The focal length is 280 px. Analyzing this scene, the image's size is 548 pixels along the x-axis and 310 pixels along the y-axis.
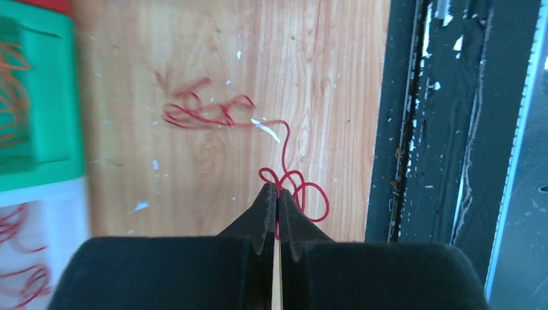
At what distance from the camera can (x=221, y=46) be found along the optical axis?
24.4 centimetres

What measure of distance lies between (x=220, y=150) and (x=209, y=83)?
61 mm

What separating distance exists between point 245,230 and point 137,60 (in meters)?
0.215

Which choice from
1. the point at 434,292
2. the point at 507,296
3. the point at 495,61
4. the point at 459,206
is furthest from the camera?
the point at 507,296

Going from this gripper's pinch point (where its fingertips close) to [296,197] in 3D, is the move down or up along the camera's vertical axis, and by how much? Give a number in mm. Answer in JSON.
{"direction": "down", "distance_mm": 22}

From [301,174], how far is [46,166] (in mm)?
205

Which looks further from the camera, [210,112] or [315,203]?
[315,203]

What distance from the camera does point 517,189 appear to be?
1.015 feet

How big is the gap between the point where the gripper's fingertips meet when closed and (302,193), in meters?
0.134

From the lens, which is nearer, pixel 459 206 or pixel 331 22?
pixel 331 22

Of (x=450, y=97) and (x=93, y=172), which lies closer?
(x=93, y=172)

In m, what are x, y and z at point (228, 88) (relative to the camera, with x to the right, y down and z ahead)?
(-0.046, -0.062, 0.252)

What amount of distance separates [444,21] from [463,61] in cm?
4.3

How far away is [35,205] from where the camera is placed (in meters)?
0.241

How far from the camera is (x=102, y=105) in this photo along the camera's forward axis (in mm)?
240

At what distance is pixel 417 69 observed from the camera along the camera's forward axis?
0.906 feet

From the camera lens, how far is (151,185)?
0.259 meters

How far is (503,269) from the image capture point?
32.9 centimetres

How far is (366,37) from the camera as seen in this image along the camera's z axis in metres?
0.259

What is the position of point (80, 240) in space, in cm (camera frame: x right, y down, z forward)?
(-16.2, 6.8, 22.5)

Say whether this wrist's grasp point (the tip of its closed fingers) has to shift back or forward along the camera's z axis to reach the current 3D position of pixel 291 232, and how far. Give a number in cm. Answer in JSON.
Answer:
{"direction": "back", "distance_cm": 6.4}

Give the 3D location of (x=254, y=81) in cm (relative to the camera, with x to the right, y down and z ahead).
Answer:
(-2.2, -7.0, 25.3)

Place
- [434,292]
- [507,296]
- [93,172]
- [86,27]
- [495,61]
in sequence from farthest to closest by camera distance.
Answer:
[507,296]
[495,61]
[93,172]
[86,27]
[434,292]

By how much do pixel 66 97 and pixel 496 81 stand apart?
0.389m

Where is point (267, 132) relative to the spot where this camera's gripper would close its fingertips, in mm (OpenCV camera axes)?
(-10, -42, 115)

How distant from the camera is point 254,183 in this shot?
272 mm

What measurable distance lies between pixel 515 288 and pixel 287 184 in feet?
1.039
